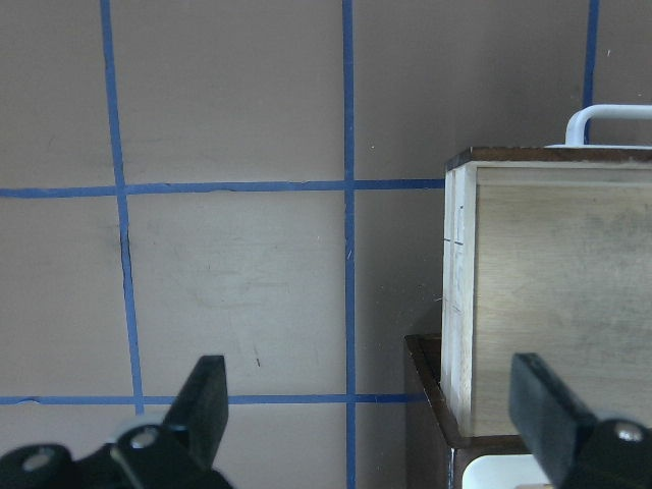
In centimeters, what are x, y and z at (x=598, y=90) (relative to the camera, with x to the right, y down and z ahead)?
(26.3, -15.2, 47.2)

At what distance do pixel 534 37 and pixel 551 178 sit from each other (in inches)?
7.74

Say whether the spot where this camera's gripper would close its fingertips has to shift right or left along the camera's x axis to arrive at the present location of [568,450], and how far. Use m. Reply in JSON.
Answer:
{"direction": "right", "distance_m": 0.029}

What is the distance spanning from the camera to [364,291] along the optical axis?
50.4 centimetres

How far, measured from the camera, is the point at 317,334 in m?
0.512

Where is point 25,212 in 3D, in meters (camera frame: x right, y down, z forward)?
(-0.321, -0.032, 0.495)

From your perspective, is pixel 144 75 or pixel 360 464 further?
pixel 360 464

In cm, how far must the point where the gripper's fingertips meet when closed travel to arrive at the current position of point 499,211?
24.1

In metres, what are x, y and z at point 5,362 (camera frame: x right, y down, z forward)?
(-0.360, 0.130, 0.520)

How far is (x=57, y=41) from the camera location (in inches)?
18.48

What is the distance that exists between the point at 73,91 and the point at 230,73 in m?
0.159

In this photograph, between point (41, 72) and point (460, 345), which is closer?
point (460, 345)

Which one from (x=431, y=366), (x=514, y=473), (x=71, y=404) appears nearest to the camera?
(x=514, y=473)

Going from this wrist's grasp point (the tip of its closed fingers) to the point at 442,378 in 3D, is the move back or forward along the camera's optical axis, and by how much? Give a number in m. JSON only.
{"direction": "forward", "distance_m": 0.235}

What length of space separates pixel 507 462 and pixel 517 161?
7.50 inches

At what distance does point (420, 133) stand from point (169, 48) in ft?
0.861

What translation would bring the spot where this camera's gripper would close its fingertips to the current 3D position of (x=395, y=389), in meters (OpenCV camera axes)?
(0.056, 0.121, 0.361)

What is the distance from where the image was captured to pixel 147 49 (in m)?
0.470

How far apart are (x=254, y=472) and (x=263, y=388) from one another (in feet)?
0.330

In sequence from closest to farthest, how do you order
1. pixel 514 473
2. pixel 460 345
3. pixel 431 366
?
pixel 514 473 → pixel 460 345 → pixel 431 366

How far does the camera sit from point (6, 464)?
90 millimetres

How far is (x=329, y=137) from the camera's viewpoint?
1.577ft

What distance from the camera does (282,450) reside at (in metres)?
0.532

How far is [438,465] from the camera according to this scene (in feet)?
1.121

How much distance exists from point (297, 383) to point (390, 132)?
0.932 ft

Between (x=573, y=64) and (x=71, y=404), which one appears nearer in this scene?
(x=573, y=64)

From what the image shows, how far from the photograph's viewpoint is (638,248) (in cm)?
37.5
